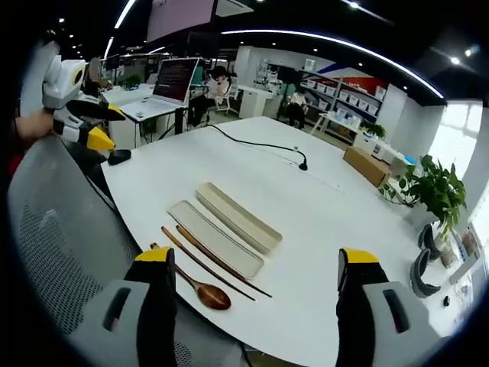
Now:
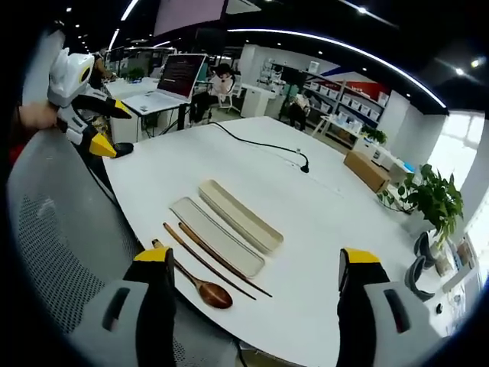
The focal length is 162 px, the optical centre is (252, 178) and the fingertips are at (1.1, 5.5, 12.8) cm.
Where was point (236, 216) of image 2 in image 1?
[234, 218]
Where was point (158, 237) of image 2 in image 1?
[156, 241]
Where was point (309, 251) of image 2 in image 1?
[309, 250]
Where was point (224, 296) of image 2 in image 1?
[222, 297]
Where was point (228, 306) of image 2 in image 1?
[226, 307]
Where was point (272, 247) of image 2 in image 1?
[271, 247]
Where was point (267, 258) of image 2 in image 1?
[266, 258]
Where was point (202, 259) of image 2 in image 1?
[200, 261]
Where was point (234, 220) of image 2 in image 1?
[232, 221]
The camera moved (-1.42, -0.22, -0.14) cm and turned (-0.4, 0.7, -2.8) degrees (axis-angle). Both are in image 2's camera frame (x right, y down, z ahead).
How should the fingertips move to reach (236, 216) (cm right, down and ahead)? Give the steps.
Match in image 1: (234, 218)
Lens distortion: small
Without the rotation = (234, 218) rotated by (0.4, -0.7, 2.8) degrees = (230, 216)
Shift in x = 230 - 236 = -6 px, too small to triangulate
Depth ≈ 35.4 cm
Right of the camera ≈ -3.6 cm
Down from the camera ≈ 8.5 cm
From the fingertips = (right, down, depth) - fingertips = (-3.6, 8.5, 35.4) - (1.1, 5.5, 12.8) = (-4.7, 3.0, 22.6) cm
Would closing now pinch that exact spot? no
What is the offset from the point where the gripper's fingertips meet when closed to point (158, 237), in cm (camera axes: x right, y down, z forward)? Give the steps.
Match in image 1: (156, 241)
Lens distortion: too large to triangulate
Depth ≈ 26.8 cm
Right of the camera ≈ -18.8 cm
Down from the camera ≈ 11.7 cm
From the fingertips = (right, down, depth) - fingertips = (-18.8, 11.7, 26.8) - (1.1, 5.5, 12.8) = (-19.9, 6.2, 14.0) cm
Would closing now pinch that exact spot? no
